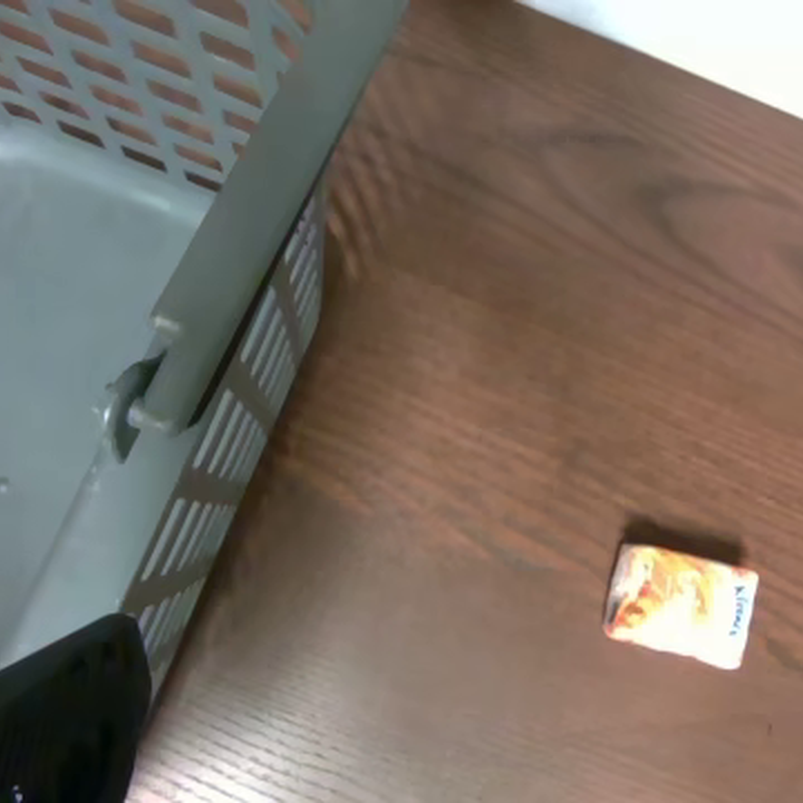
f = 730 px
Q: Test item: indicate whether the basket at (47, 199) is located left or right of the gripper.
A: left
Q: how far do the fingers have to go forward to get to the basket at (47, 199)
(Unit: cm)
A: 34.4 centimeters
